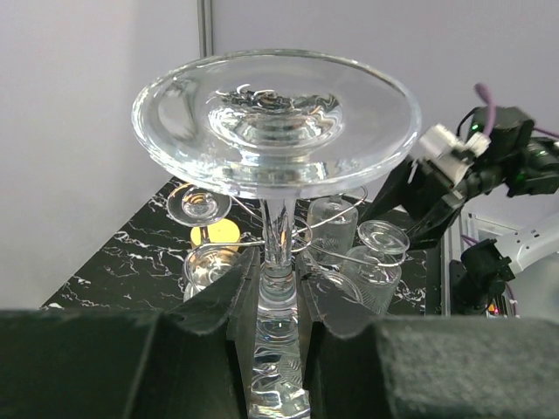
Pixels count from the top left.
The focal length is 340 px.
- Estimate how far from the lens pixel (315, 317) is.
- 7.6 cm
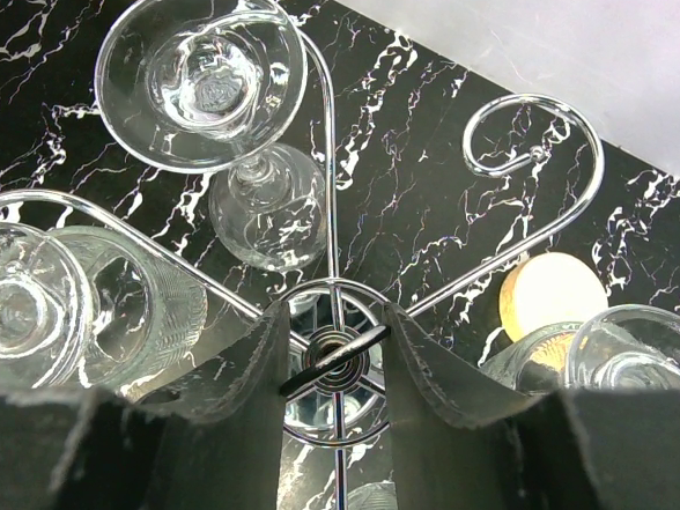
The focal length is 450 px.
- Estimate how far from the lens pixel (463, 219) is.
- 51.0 cm
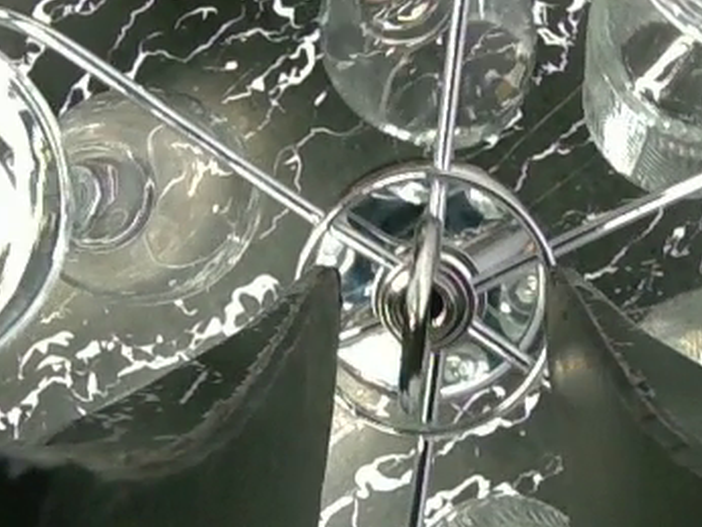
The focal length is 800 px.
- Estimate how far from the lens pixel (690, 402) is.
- 8.1 cm
